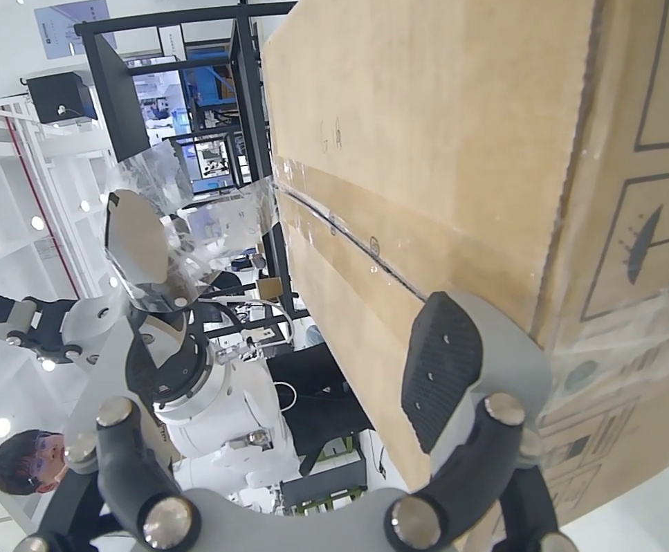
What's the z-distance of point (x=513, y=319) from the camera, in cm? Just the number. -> 8.6
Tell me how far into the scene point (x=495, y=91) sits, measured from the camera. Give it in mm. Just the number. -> 77
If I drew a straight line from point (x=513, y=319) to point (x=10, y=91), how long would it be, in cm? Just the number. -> 437.2
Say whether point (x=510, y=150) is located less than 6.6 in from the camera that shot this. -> Yes
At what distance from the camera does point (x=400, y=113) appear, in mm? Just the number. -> 111
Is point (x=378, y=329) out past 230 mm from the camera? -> No
